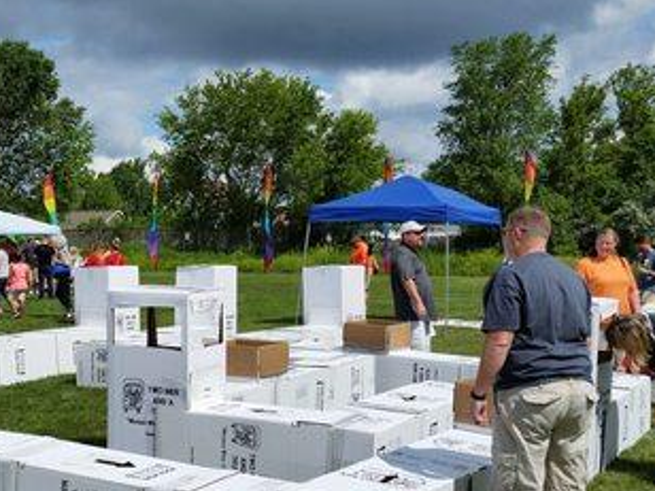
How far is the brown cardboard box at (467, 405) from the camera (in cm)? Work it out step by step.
Edges: (472, 380), (472, 425)
True span ~ 27.2 cm
Apparent span = 425 - 380 = 45 px
Focal length ~ 890 px
Distance from the camera = focal length * true span / apparent span = 890 * 27.2 / 45 = 538.0 cm
